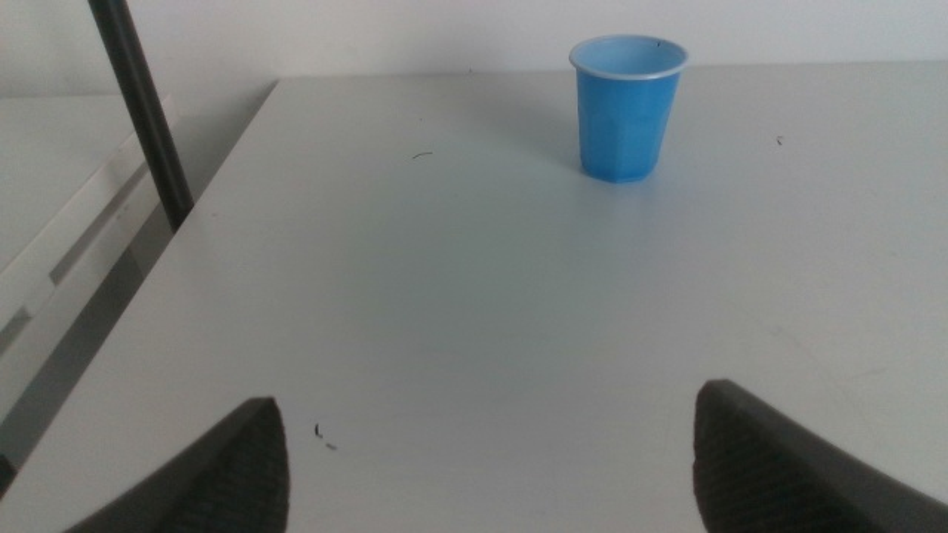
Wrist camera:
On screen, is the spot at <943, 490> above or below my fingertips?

Below

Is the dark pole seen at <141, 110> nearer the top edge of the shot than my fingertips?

Yes

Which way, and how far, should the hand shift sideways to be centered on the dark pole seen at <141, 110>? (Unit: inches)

Left by 8.1 inches

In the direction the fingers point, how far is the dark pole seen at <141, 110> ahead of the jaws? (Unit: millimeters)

321 millimeters

